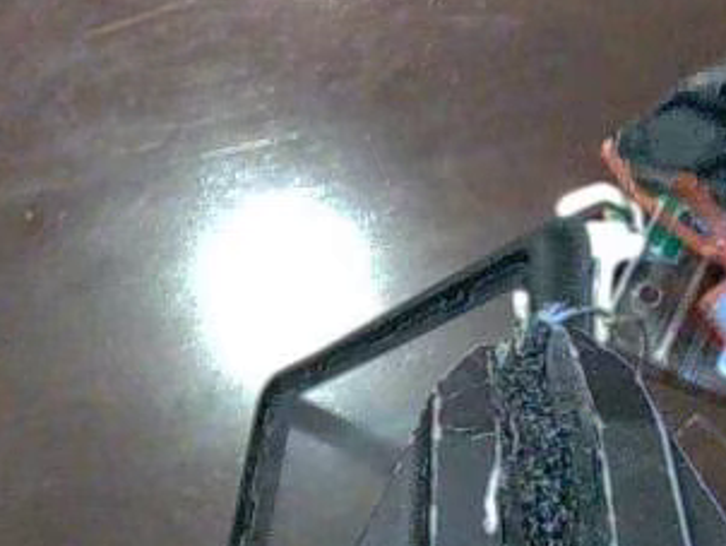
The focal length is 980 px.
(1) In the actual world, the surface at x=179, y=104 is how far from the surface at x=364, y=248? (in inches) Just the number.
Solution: 3
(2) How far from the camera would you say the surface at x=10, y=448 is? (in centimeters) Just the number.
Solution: 23
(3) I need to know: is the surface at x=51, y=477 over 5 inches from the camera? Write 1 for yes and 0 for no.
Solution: 1
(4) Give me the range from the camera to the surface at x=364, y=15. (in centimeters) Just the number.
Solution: 29
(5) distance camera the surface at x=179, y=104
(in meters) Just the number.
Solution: 0.29
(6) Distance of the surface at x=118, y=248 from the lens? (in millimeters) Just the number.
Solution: 262
